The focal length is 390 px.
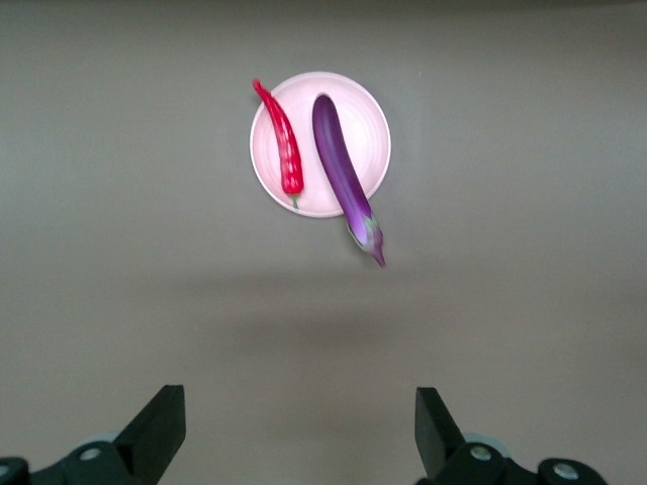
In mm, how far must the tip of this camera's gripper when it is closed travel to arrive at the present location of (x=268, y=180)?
432

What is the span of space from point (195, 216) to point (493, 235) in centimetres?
44.8

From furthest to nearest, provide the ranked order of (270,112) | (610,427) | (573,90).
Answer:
(610,427) → (573,90) → (270,112)

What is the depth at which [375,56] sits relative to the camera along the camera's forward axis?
56.2 centimetres

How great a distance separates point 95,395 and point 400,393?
474 mm

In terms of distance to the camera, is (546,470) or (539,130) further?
(539,130)

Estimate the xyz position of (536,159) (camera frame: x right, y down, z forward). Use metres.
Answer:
(0.312, -0.131, 0.580)

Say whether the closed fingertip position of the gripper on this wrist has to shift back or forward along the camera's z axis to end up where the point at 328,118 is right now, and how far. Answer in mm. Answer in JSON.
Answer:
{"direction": "forward", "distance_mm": 363}

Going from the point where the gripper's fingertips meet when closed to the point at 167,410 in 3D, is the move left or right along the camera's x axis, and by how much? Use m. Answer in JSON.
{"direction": "left", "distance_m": 0.044}

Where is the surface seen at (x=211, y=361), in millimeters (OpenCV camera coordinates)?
(-176, 176, 600)

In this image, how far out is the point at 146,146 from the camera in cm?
56.6

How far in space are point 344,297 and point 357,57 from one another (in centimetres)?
35.2

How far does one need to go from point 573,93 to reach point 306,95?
391 millimetres

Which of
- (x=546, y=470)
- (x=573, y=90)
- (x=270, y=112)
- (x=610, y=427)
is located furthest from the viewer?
(x=610, y=427)

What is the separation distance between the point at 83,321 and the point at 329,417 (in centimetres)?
40.4

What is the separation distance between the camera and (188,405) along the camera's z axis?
0.606m

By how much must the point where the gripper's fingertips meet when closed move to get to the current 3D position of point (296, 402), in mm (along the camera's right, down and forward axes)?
(-36, 180, 442)

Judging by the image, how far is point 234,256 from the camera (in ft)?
1.921

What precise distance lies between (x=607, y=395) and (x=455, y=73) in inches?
21.87

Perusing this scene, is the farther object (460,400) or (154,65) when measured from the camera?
(460,400)

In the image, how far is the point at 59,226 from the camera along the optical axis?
0.576 meters

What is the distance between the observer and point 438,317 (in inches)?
23.63

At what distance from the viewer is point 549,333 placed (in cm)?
60.7

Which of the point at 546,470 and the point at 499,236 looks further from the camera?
the point at 499,236

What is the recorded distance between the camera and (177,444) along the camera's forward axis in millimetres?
143

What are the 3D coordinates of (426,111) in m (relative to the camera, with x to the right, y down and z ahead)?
(0.145, -0.198, 0.571)

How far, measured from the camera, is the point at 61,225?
57.6 centimetres
